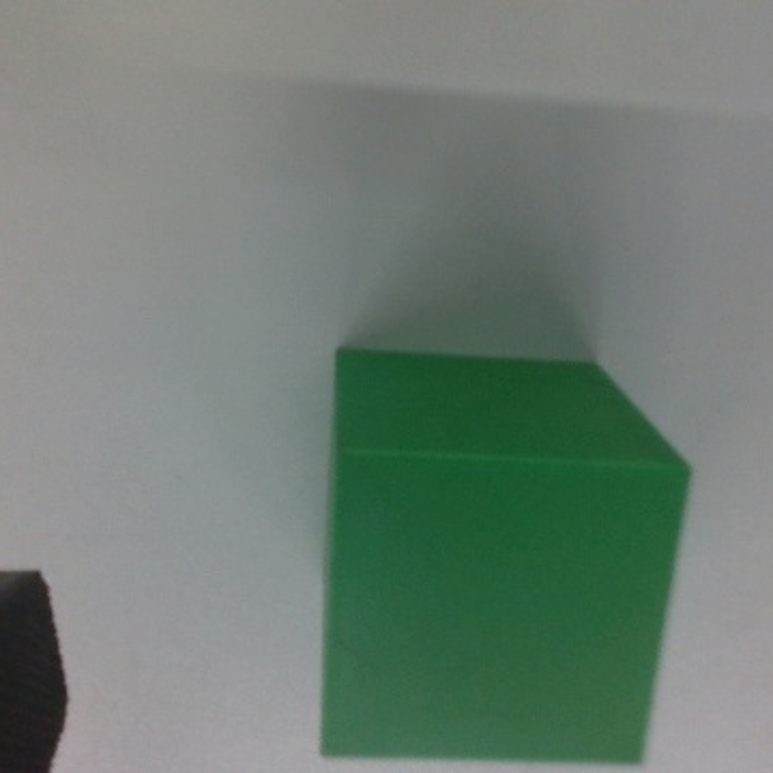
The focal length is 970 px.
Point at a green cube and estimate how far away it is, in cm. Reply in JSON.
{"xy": [494, 557], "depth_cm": 13.9}
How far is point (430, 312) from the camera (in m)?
0.173
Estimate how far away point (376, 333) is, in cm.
17.4
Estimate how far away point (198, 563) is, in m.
0.187
